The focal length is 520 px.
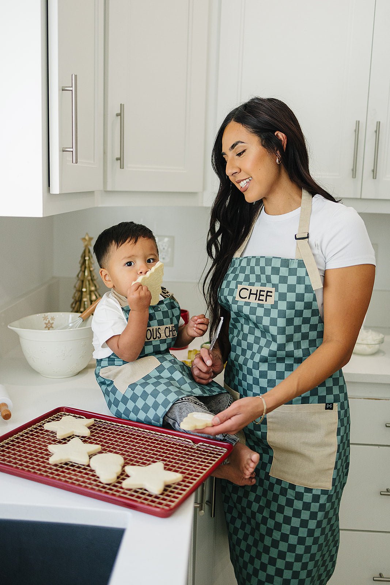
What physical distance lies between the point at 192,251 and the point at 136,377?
1157mm

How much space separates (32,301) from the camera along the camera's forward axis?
1870 millimetres

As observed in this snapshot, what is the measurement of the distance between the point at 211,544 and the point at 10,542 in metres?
0.70

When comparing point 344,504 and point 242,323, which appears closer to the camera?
point 242,323

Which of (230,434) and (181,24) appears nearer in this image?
(230,434)

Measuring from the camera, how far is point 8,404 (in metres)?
1.15

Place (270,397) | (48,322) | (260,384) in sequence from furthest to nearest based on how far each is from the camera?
(48,322) → (260,384) → (270,397)

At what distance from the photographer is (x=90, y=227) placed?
2209mm

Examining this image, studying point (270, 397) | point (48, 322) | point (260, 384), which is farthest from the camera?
point (48, 322)

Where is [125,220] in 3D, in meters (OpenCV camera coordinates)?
(-0.29, -0.31, 2.21)

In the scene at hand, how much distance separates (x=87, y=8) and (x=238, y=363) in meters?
0.94

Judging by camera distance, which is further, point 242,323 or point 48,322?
point 48,322

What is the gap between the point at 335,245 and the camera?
1130 millimetres

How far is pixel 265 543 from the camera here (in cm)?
126

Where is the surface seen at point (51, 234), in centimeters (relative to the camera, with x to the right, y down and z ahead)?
(-60, -24, 219)

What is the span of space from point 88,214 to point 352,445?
1.37m

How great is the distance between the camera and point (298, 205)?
4.09 feet

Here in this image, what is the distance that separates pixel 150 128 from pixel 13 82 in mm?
681

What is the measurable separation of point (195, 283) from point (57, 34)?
1315mm

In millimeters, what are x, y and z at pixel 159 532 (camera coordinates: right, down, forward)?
(-50, 345, 748)

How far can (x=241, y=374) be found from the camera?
1261 millimetres

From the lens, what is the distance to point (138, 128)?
1.63 meters

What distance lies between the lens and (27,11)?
3.27ft
